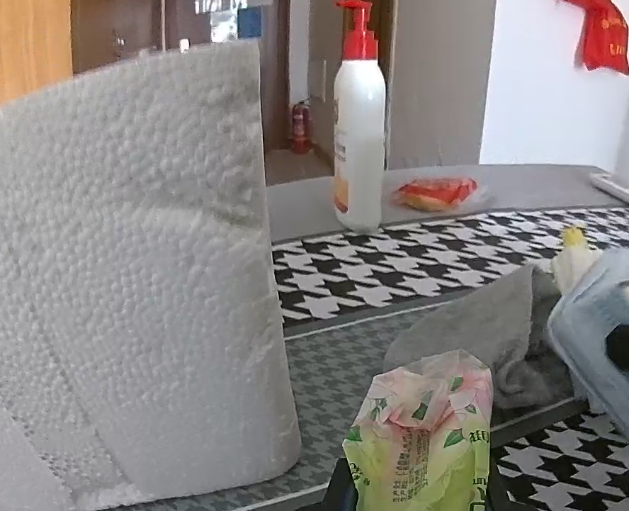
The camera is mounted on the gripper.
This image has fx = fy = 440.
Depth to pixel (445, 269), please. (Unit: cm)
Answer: 31.3 cm
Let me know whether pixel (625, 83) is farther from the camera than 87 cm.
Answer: yes
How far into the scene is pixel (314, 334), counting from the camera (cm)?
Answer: 25.6 cm
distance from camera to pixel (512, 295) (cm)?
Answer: 18.6 cm
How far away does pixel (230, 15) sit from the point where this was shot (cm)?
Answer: 323.2 cm
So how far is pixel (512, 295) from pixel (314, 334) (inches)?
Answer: 4.7 in
